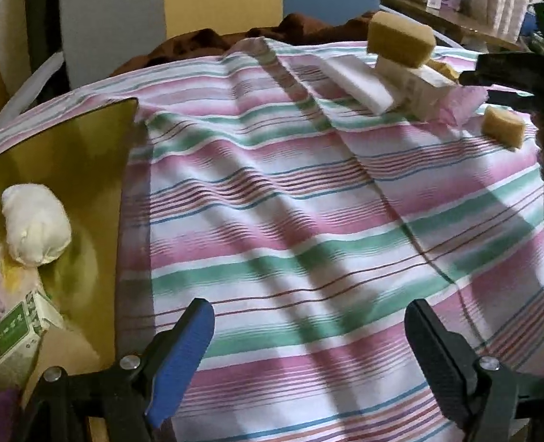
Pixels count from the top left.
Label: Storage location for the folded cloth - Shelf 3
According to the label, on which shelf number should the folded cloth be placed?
The folded cloth should be placed on shelf 3.
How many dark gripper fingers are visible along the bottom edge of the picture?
Two dark gripper fingers are visible along the bottom edge.
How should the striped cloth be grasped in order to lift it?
Pinch a raised fold gently.
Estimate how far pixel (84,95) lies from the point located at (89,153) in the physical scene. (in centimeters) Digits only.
18.0
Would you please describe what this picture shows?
A striped, wrinkled cloth is spread over a surface, with a container of items on the left, several small objects at the upper right, and dark gripper fingers at the bottom.
